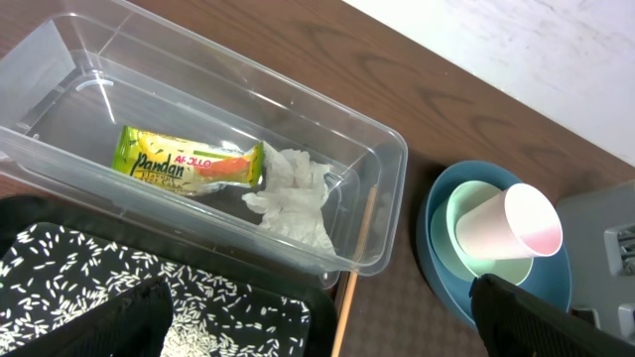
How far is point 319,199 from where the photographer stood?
0.313 m

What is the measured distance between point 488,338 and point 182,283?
0.254 metres

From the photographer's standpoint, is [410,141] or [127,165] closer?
[127,165]

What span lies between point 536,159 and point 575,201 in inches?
3.44

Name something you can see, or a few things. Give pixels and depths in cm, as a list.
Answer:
- small pink cup [511,223]: 34.1 cm
- pale-green bowl [464,208]: 36.6 cm

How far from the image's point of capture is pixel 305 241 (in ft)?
0.959

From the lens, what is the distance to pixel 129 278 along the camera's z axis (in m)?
0.263

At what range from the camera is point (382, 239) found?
0.245 meters

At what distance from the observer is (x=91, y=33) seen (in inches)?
10.85

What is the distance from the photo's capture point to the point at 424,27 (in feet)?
1.656

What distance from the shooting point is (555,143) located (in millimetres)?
557

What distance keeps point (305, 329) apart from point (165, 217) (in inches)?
6.30

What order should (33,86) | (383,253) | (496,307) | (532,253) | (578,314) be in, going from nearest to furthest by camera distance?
(496,307) → (383,253) → (33,86) → (532,253) → (578,314)

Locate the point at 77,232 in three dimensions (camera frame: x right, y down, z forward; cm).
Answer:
(-20.0, 4.4, 26.3)

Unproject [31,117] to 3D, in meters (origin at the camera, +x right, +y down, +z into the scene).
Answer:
(-0.253, -0.054, 0.279)

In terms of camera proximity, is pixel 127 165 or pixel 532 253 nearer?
pixel 127 165

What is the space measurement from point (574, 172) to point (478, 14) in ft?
1.040

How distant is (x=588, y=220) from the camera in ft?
1.439
